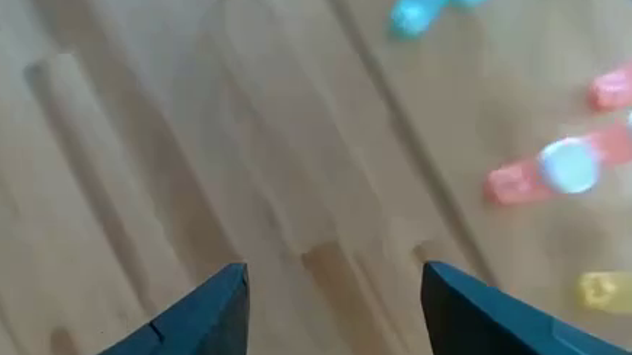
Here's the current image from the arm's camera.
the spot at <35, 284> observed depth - 355 millimeters
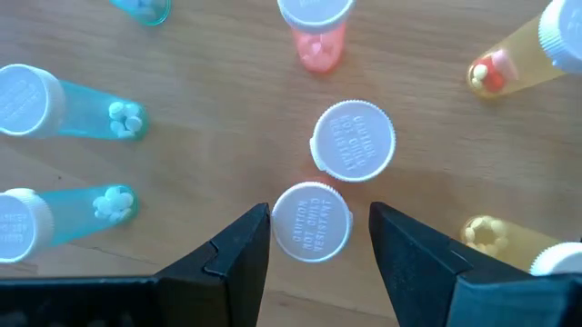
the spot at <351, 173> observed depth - 94 millimeters
